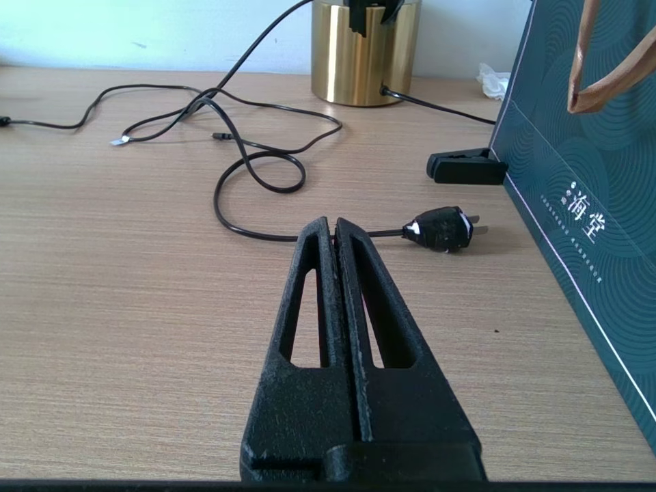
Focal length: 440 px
Which is more close to camera, point (x=376, y=78) or point (x=253, y=329)?
A: point (x=253, y=329) B: point (x=376, y=78)
A
Which is more close to camera, point (x=65, y=167) or point (x=566, y=157)?
A: point (x=65, y=167) B: point (x=566, y=157)
B
Which is more close to camera, point (x=250, y=299) or point (x=100, y=57)?
A: point (x=250, y=299) B: point (x=100, y=57)
A
How far from the camera would you say point (x=647, y=295) is?
A: 10.9 cm B: 46.2 cm C: 22.4 cm D: 95.3 cm
C
How far apart, point to point, are point (x=65, y=167) and point (x=566, y=157)?
A: 67.6 cm B: 40.2 cm
B
